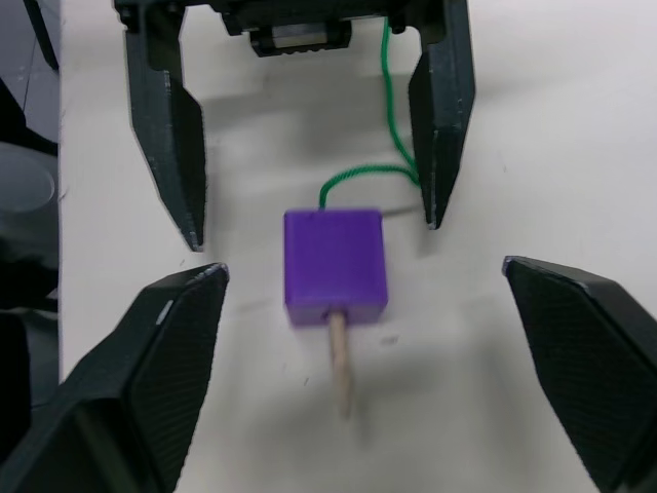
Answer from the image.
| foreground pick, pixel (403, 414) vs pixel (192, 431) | pixel (192, 431) |
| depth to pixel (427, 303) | 14.0 centimeters |
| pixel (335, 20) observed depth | 12.6 centimeters |
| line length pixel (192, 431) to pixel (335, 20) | 12.1 centimeters |
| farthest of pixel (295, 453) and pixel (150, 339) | pixel (295, 453) |
